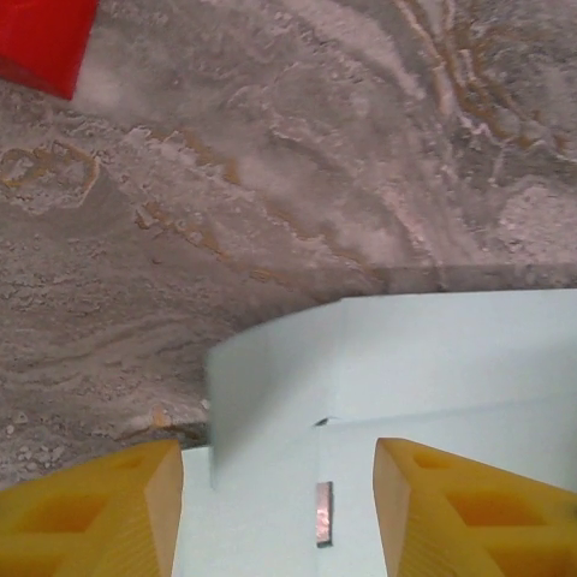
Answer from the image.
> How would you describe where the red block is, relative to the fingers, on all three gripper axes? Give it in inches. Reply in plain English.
Go 2.0 inches left, 3.0 inches up and 1.6 inches forward.
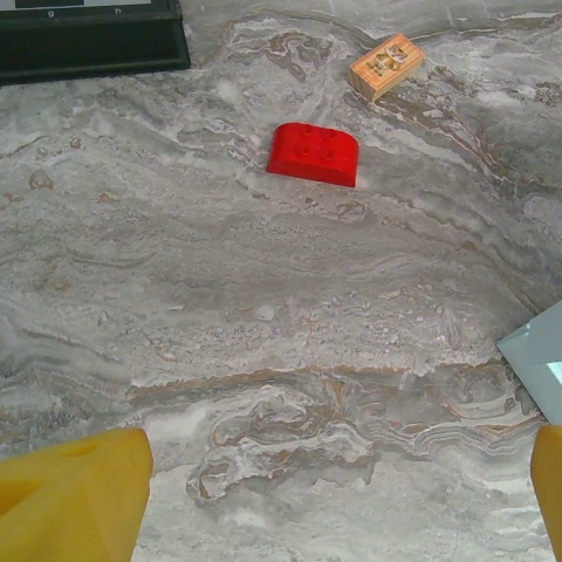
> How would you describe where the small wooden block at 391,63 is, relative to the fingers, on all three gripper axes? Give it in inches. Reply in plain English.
Go 1.6 inches right, 2.8 inches up and 12.8 inches forward.
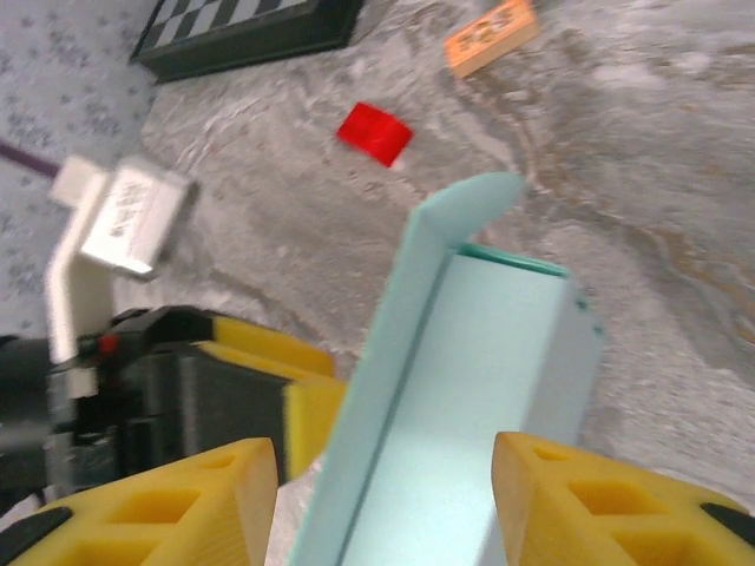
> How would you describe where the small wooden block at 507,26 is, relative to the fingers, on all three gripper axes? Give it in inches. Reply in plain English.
Go 3.3 inches right, 3.8 inches up and 10.7 inches forward.
